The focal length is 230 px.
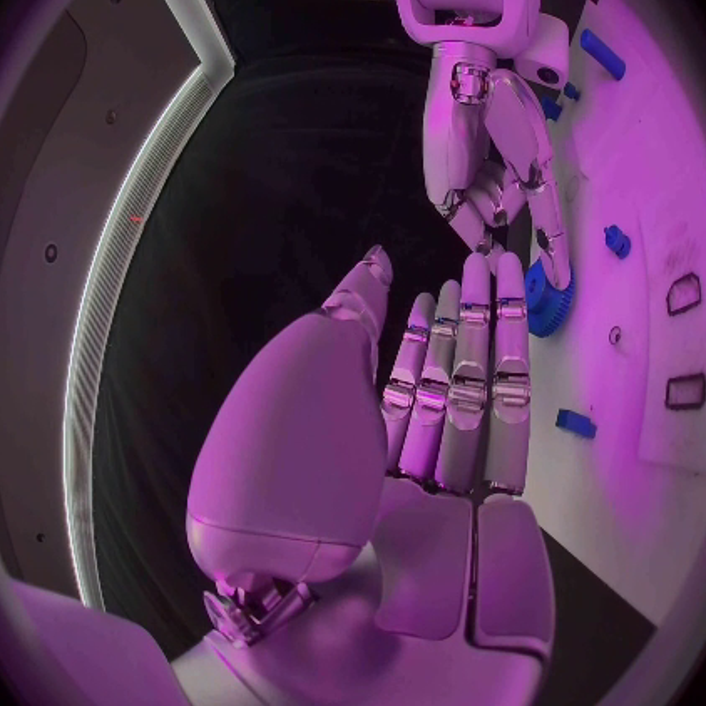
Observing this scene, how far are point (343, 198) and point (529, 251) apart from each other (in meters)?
0.538

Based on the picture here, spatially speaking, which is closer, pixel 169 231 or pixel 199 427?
pixel 199 427

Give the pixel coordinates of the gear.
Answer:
[547,298]

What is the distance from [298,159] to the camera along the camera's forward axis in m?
0.671

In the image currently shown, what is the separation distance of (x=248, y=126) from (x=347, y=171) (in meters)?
0.612

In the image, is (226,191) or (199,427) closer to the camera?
(199,427)

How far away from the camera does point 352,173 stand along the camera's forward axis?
2.039ft

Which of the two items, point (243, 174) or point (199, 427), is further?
point (243, 174)

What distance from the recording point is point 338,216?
23.82 inches

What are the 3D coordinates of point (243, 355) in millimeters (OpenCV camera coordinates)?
(-304, 7, 590)

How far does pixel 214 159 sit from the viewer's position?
77.1 cm

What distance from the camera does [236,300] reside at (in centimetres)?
62.2

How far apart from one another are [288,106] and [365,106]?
0.362 metres

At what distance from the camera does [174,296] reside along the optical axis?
2.211 feet

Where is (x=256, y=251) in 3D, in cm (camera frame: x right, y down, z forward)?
(-29.7, -24.8, 63.7)

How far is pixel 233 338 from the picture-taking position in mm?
604

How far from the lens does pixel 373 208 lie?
23.21 inches

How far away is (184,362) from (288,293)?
403 millimetres
